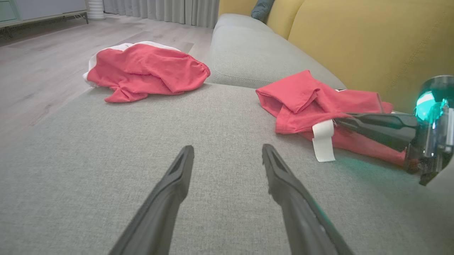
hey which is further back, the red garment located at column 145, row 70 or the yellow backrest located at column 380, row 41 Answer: the yellow backrest
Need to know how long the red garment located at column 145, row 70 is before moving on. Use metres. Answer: roughly 0.223 metres
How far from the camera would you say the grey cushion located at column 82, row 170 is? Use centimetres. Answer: roughly 18.4 centimetres
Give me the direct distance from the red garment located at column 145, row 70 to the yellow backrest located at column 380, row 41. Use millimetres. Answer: roughly 779 millimetres
